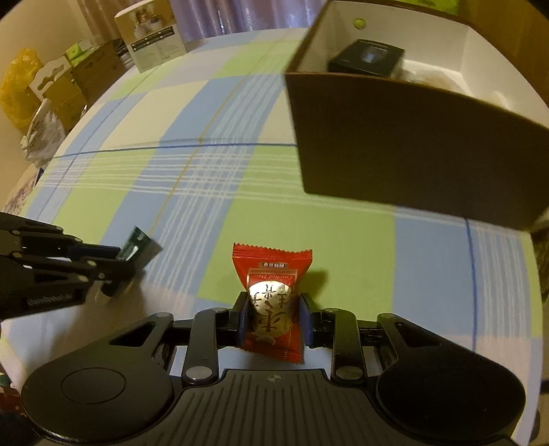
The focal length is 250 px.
Along the camera's viewing axis, point <234, 281> is 20.0 centimetres out.
The distance from the camera to point <446, 149> is 13.6 centimetres.
Point <348, 356> sits 6.5 centimetres from the camera.
Point <351, 224> appears at a camera distance of 20.7 centimetres.
